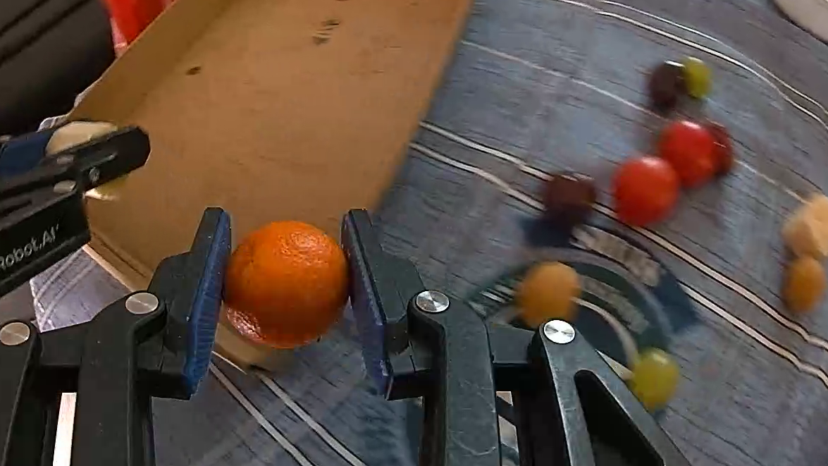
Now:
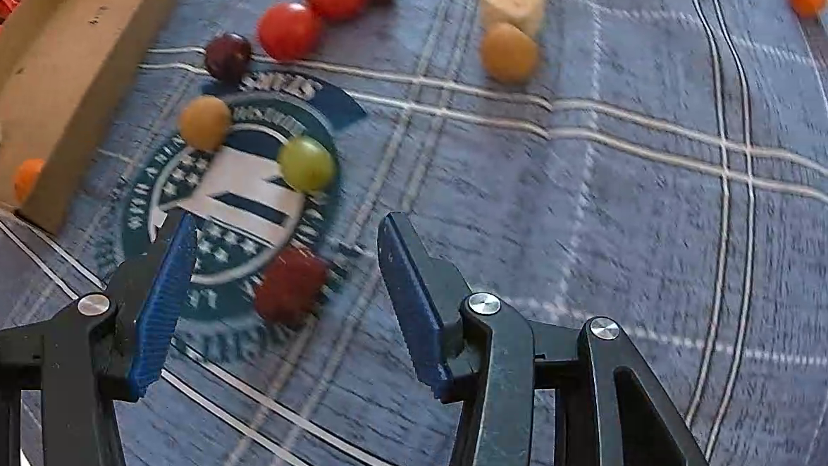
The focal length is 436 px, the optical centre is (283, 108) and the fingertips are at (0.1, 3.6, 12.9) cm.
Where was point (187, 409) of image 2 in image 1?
out of view
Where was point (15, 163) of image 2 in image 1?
[195, 213]
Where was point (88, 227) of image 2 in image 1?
[340, 381]
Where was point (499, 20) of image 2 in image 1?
[811, 253]
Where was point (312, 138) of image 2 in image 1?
[661, 346]
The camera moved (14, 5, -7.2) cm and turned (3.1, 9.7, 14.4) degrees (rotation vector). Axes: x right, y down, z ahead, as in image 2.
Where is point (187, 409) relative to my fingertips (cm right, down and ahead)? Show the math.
In image 1: out of view, so can't triangulate
Estimated depth: about 14.4 cm
Right of the camera: about -3.9 cm
Down from the camera: about 12.4 cm
From the fingertips = (right, down, depth) - fingertips = (-3.9, 12.4, 14.4) - (0.1, 3.6, 12.9) = (-4.0, 8.8, 1.5) cm
Would the fingertips close on that exact spot? no
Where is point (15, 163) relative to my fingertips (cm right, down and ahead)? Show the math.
In image 1: (195, 213)
Lens distortion: too large to triangulate
Estimated depth: about 29.0 cm
Right of the camera: about -20.8 cm
Down from the camera: about 4.3 cm
From the fingertips = (right, down, depth) - fingertips = (-20.8, 4.3, 29.0) - (0.1, 3.6, 12.9) = (-20.9, 0.7, 16.1) cm
Would the fingertips close on that exact spot? no
